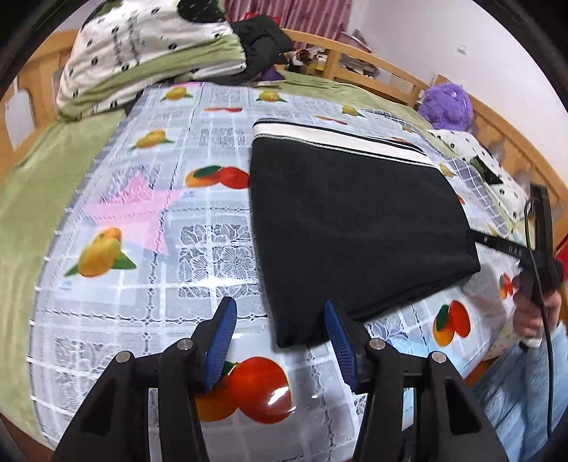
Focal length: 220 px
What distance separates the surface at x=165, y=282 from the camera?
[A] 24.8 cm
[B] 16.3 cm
[B] 16.3 cm
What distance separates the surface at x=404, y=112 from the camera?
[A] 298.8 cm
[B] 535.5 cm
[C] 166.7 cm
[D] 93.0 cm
[D] 93.0 cm
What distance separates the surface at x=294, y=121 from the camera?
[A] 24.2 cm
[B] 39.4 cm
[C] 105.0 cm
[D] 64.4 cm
[B] 39.4 cm
